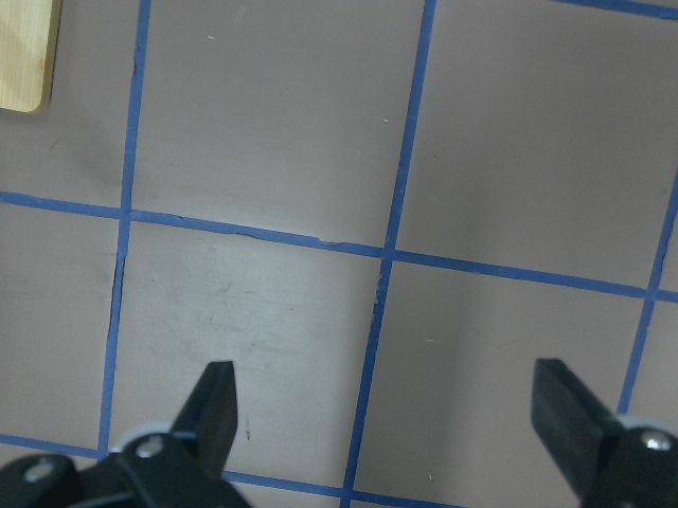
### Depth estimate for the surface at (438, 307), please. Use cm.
In camera coordinates, the surface at (438, 307) has a depth of 44.9 cm.

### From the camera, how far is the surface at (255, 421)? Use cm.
The distance from the camera to the surface at (255, 421) is 46.9 cm.

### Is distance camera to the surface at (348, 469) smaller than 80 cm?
Yes.

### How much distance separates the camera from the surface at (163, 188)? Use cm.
The estimated depth of the surface at (163, 188) from the camera is 44.0 cm.

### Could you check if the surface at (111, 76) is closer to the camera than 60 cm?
Yes.

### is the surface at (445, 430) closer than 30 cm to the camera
No.

